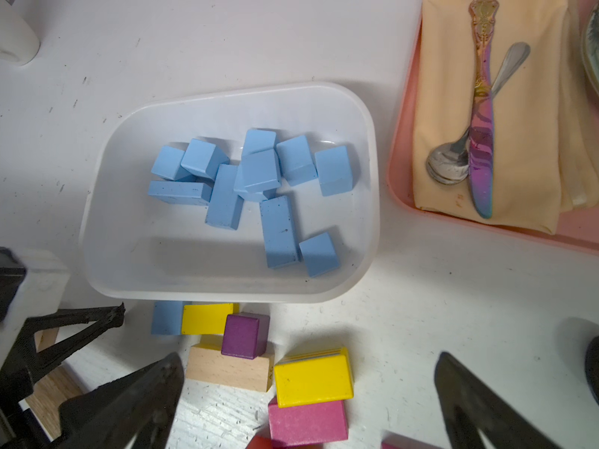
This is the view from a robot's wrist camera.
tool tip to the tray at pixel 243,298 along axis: 7 cm.
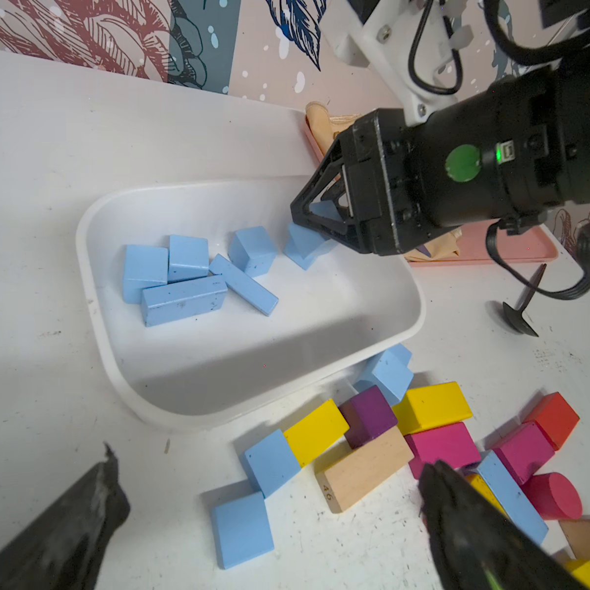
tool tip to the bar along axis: 10 cm.
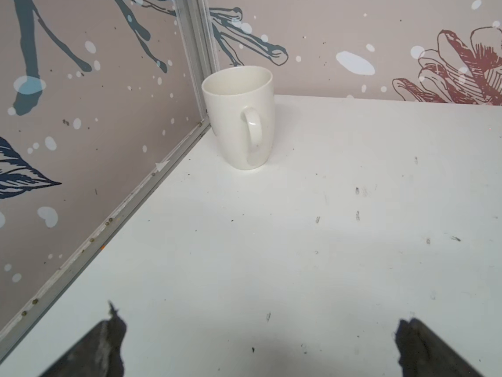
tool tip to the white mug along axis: 24 cm.
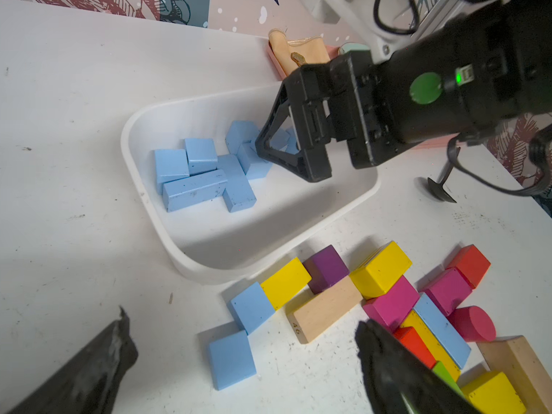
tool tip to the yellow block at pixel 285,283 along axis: 10 cm.
